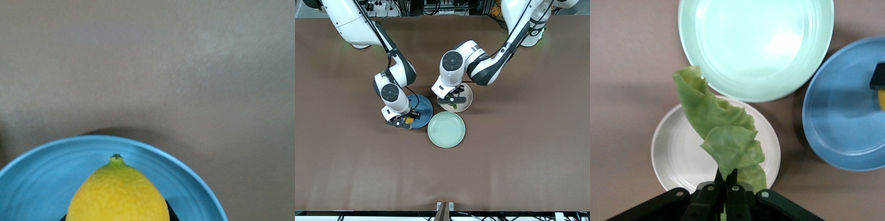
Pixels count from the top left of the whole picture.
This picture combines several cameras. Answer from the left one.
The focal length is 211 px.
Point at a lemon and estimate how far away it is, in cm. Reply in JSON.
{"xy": [117, 209], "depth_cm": 10.8}
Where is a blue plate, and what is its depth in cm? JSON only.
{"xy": [26, 184], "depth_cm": 15.6}
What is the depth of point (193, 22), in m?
0.150
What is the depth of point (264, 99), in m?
0.159
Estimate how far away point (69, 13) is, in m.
0.150
